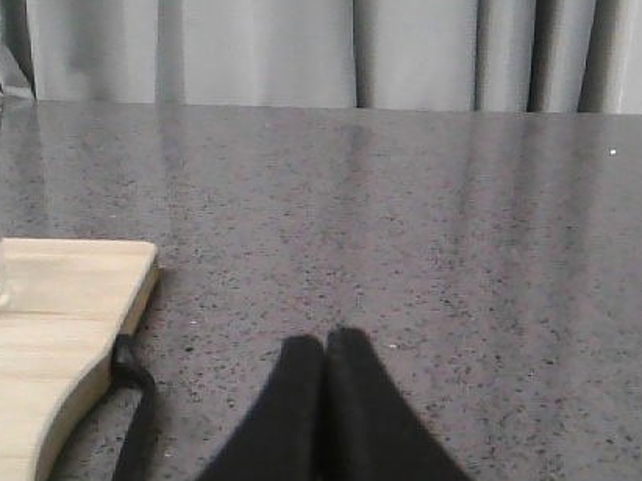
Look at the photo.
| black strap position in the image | column 141, row 433 |
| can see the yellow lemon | NO. |
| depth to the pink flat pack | No pink flat pack in view. |
